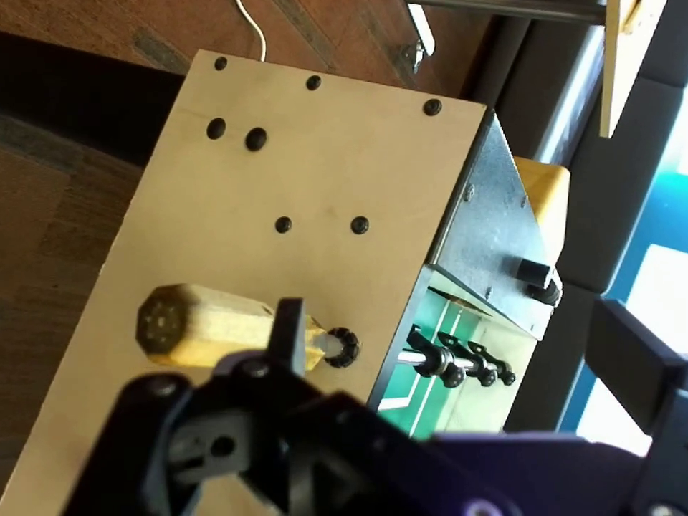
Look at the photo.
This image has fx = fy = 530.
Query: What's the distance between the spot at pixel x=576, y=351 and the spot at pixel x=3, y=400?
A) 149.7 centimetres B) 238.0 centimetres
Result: B
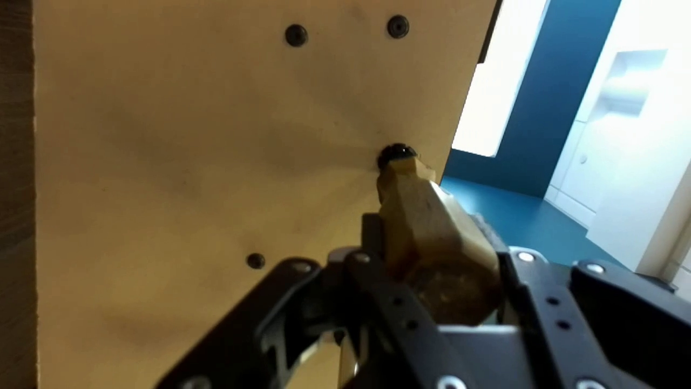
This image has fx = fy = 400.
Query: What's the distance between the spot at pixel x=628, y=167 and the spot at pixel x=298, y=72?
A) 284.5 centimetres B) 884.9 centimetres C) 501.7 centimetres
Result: A
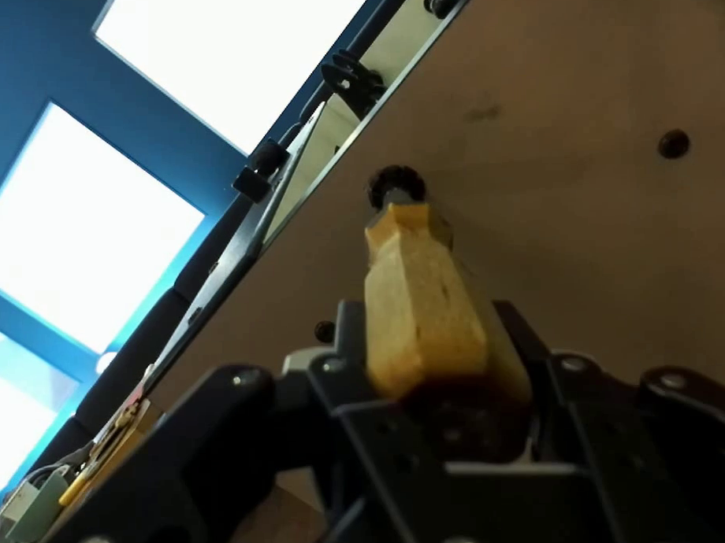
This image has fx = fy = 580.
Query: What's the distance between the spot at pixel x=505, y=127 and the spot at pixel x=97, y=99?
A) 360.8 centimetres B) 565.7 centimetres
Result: A
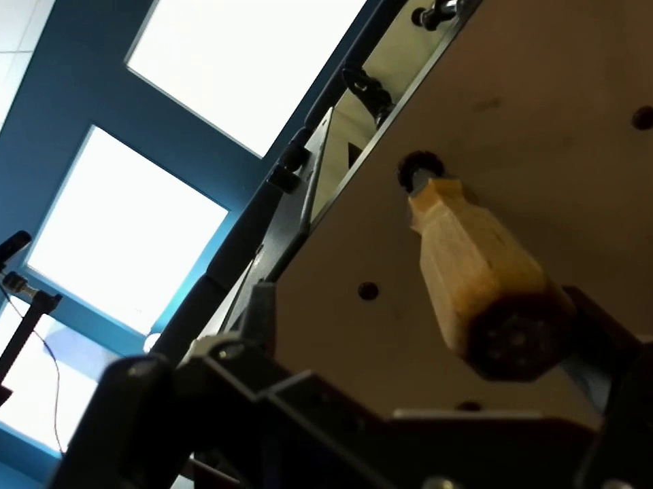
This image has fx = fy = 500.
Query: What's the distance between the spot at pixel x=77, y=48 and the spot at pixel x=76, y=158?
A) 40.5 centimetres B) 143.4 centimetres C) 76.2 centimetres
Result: C
